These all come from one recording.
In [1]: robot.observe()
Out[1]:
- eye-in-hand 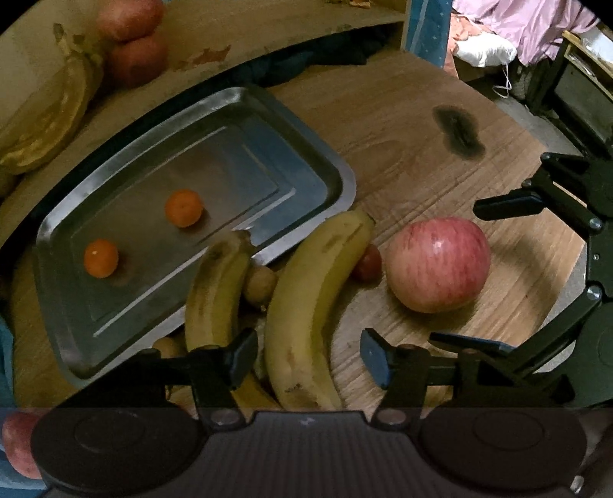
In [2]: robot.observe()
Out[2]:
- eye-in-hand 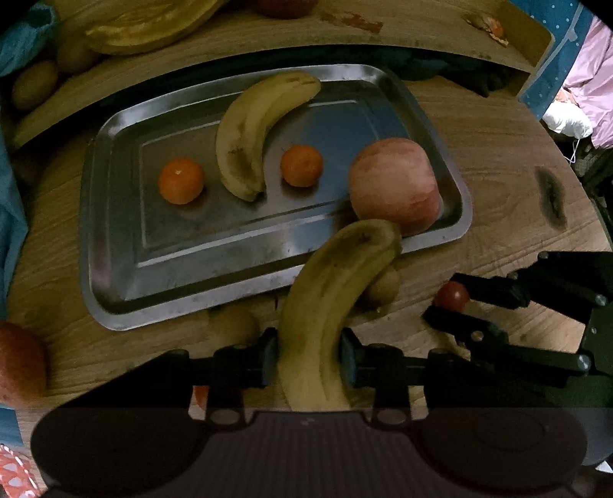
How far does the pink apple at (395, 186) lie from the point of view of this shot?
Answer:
14 cm
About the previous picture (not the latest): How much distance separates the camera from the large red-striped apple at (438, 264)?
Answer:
13 cm
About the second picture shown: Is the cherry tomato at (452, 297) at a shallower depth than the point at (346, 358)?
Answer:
No
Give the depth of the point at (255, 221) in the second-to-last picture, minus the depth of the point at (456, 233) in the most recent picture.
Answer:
3 cm
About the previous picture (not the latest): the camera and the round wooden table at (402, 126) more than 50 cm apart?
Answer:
No
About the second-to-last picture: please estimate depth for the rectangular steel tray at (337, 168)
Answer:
22 cm
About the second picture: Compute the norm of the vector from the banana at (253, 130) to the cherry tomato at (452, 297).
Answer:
17 cm
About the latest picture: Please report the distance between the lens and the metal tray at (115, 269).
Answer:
17 cm
